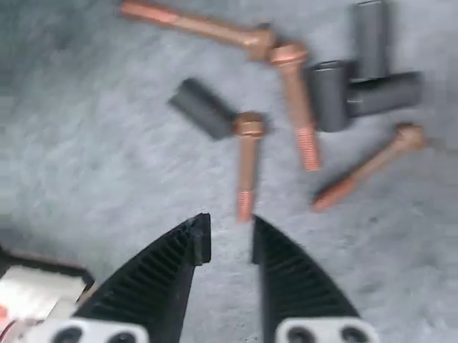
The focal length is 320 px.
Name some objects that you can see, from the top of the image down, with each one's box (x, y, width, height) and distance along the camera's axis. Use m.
- copper bolt: [120, 0, 156, 60]; 0.155 m
- dark grey cylinder: [352, 0, 38, 81]; 0.149 m
- copper bolt: [271, 42, 50, 129]; 0.156 m
- dark grey cylinder: [309, 61, 41, 71]; 0.161 m
- dark grey cylinder: [348, 72, 75, 45]; 0.163 m
- dark grey cylinder: [168, 78, 69, 62]; 0.169 m
- copper bolt: [235, 111, 30, 111]; 0.174 m
- copper bolt: [312, 124, 114, 88]; 0.176 m

